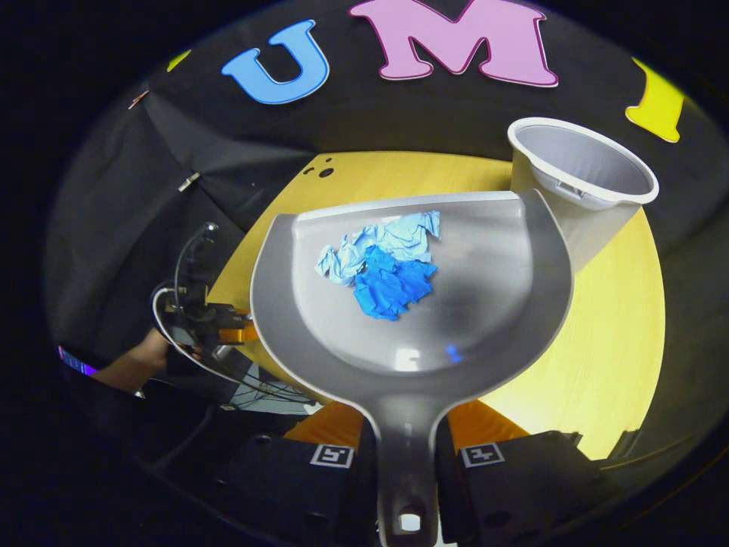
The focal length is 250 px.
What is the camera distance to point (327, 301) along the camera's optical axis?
177mm

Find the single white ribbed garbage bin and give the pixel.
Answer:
[582, 175]

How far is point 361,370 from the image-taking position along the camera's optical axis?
144 millimetres

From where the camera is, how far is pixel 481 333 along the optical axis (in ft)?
0.454

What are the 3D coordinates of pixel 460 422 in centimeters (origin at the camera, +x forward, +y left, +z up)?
(8.3, -4.0, -7.6)

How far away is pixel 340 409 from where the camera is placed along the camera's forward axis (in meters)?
0.107

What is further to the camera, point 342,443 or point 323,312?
point 323,312

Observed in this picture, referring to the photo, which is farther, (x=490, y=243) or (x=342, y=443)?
(x=490, y=243)

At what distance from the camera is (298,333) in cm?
15.9

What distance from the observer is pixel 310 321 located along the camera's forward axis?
0.565 feet

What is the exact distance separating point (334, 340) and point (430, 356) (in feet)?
0.217

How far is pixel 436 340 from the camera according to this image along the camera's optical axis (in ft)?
0.480

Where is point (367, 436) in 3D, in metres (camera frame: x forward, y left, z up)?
(0.082, 0.002, -0.078)

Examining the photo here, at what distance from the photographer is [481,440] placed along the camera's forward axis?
66mm

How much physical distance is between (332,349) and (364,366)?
27 millimetres

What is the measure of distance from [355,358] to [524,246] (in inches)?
5.89

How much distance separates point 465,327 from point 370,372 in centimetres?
7.0
